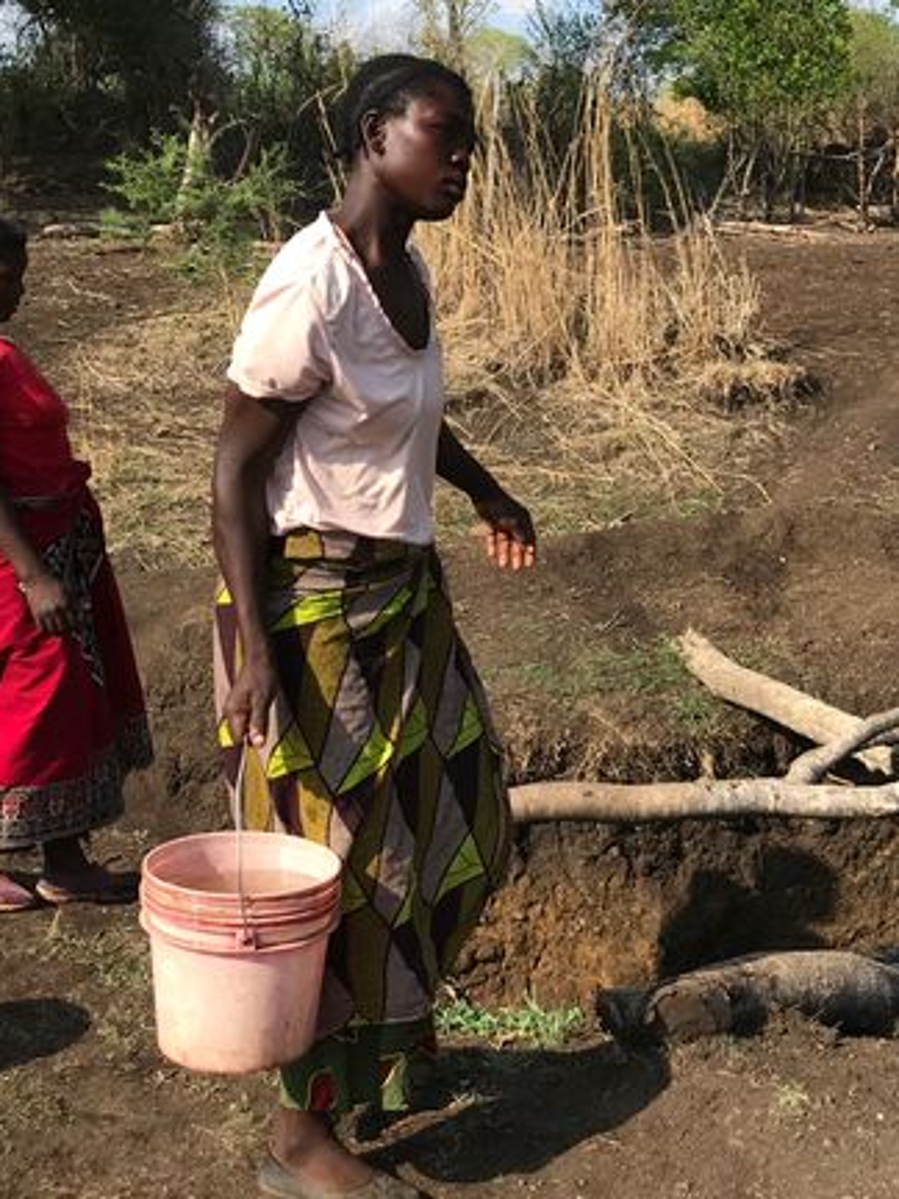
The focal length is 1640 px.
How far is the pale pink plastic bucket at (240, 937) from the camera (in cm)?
225.8
